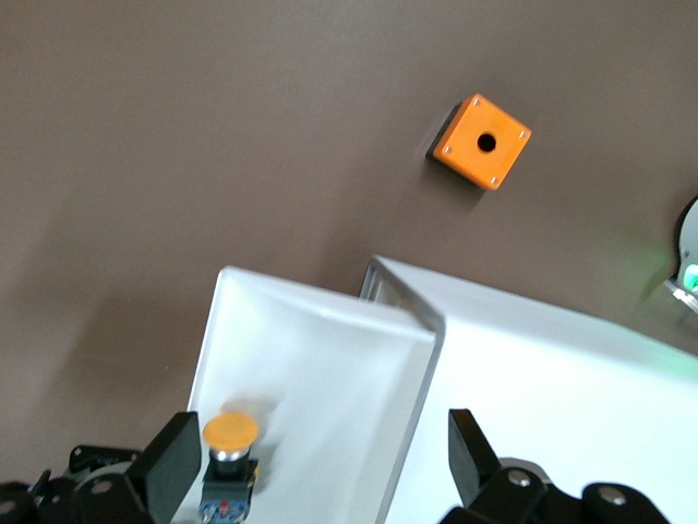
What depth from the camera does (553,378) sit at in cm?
26.3

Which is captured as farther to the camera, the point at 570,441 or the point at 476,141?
the point at 476,141

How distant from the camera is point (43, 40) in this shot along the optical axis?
44.1cm

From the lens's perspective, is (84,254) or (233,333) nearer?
(233,333)

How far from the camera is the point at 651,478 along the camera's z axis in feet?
0.941

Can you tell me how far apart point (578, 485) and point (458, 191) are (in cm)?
33.7

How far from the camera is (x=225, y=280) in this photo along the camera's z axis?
303 millimetres

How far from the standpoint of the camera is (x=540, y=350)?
259mm

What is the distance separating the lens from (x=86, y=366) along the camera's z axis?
0.515m

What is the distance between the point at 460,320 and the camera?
25.7 centimetres

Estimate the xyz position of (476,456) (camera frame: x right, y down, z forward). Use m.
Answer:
(0.035, 0.054, 0.116)

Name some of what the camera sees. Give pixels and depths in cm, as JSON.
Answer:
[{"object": "drawer floor", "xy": [316, 360], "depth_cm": 32.2}, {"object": "button", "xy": [228, 436], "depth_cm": 29.8}]

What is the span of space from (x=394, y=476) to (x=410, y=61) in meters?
0.429

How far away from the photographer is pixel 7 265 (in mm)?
482

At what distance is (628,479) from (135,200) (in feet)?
1.733

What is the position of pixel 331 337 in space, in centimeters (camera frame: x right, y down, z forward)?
(-1.5, 5.6, 31.9)

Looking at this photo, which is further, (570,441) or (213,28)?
(213,28)

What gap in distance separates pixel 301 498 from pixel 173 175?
363 mm
